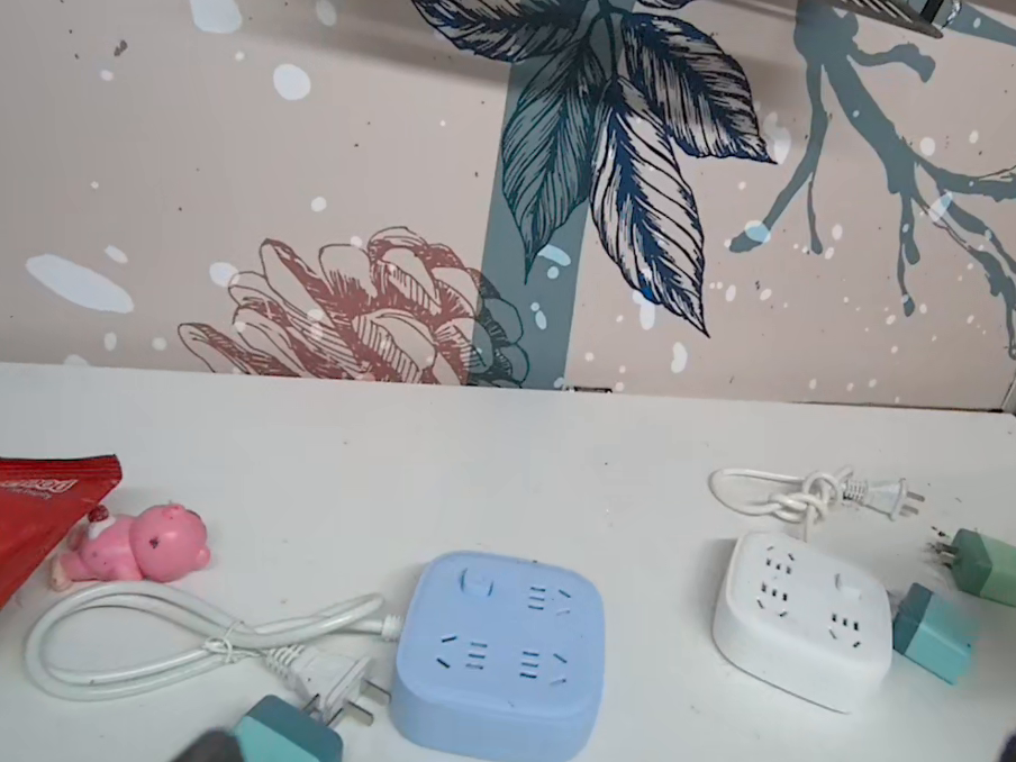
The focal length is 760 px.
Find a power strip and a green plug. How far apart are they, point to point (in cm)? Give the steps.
Power strip: pixel (804, 608), depth ≈ 43.9 cm
Green plug: pixel (983, 561), depth ≈ 53.7 cm
Difference in the image plane ≈ 15.2 cm
Depth difference = 53.7 − 43.9 = 9.8 cm
Straight-line distance = √(difference in the image plane² + depth difference²) = √(15.2² + 9.8²) = 18.1 cm
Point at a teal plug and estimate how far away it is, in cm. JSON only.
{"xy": [931, 632], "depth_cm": 45.6}
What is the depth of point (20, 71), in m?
0.48
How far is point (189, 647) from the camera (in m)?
0.36
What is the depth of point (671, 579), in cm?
48.3
